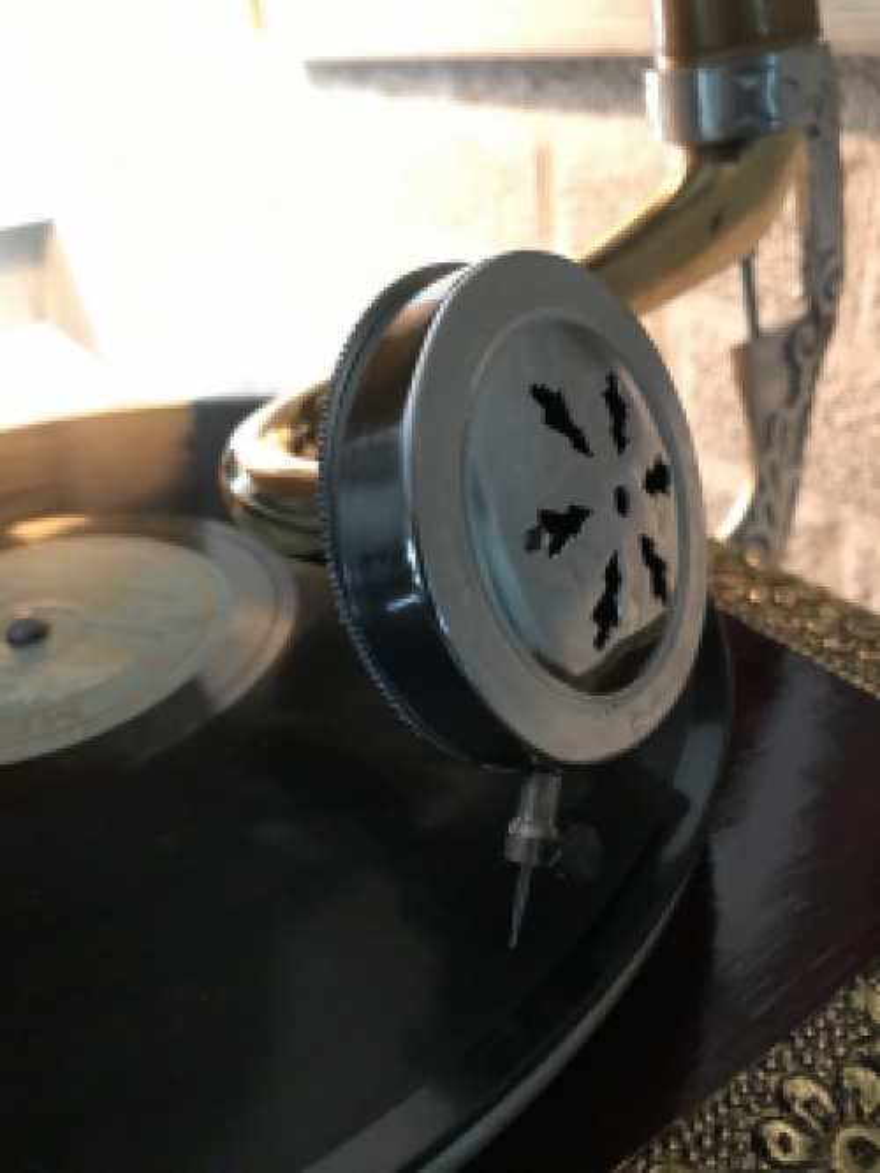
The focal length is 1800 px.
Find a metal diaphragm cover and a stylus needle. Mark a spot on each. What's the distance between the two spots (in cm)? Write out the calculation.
Metal diaphragm cover: at (514, 513), depth: about 20.3 cm
Stylus needle: at (520, 902), depth: about 21.1 cm
Offset in the image plane: about 4.5 cm
Depth offset = 21.1 - 20.3 = 0.8 cm
Distance = sqrt(offset in the image plane^2 + depth offset^2) = sqrt(4.5^2 + 0.8^2) = 4.6 cm
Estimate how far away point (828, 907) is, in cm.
22.2
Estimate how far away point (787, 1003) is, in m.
0.210
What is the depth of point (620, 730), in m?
0.213
